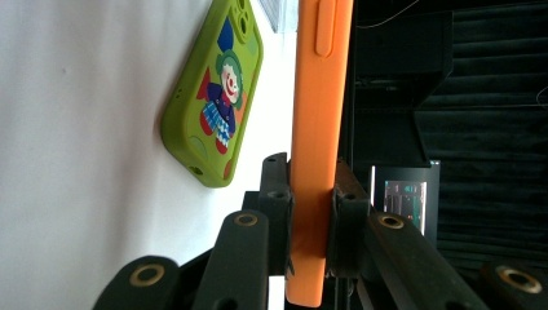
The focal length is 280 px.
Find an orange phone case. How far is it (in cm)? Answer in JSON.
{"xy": [325, 14], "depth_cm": 6.7}
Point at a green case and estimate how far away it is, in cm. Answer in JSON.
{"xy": [206, 113], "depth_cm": 17.3}
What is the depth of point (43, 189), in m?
0.093
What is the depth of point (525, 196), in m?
1.881
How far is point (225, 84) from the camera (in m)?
0.197
